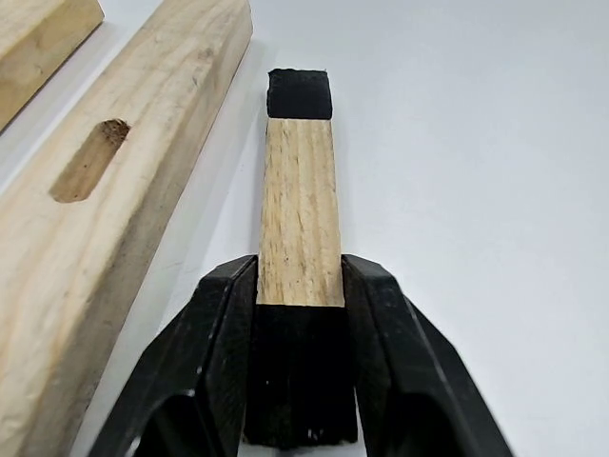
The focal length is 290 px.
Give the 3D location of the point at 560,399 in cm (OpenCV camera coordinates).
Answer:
(8.2, 4.9, 9.1)

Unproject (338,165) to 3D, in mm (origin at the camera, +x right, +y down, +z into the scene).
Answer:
(16, -35, 127)

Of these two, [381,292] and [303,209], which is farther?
[303,209]

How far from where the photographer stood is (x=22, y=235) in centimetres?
7.7

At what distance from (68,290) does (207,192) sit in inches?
2.38

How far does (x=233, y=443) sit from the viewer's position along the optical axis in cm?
6.5

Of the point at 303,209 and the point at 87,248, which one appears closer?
the point at 87,248

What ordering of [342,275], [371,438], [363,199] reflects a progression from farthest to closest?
[363,199], [342,275], [371,438]

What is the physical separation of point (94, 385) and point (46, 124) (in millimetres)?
119

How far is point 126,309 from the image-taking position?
0.292 feet

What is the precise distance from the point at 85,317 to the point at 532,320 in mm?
139

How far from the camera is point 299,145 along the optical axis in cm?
11.5

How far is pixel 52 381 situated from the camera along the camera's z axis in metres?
0.064

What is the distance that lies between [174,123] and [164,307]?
64mm

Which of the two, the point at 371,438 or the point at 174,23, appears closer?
the point at 371,438

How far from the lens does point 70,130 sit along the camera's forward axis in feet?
0.322

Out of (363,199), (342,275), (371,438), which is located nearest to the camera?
(371,438)

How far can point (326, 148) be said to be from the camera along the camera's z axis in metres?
0.114

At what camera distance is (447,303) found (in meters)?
0.103

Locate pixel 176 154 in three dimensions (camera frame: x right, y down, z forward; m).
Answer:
(-0.045, -0.033, 0.104)

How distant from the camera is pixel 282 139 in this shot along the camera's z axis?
0.380 feet

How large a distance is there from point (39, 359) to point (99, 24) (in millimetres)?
186

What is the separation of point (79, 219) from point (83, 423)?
5.6 centimetres
